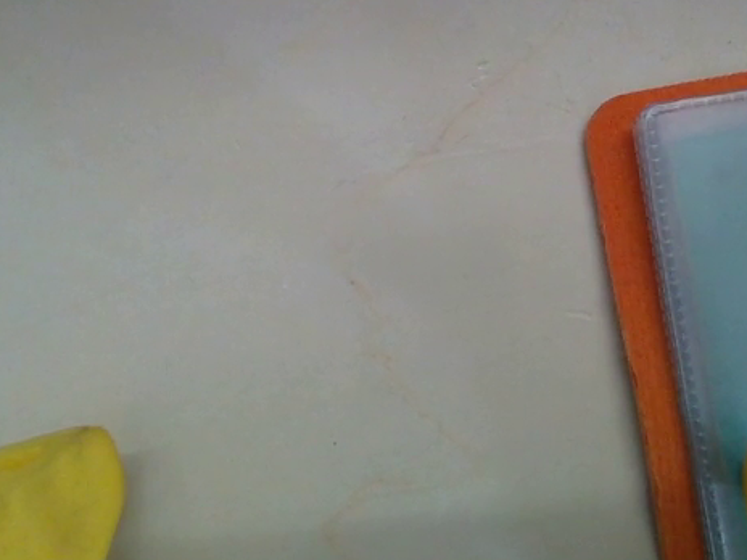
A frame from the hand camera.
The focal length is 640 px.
Q: Determine whether the gripper is lined up with the card holder at <625, 322> to a tolerance of 4.9 cm. Yes or no?
A: Yes.
Q: What's the camera depth reading for the card holder at <625, 322> in centimeters?
A: 10 cm.
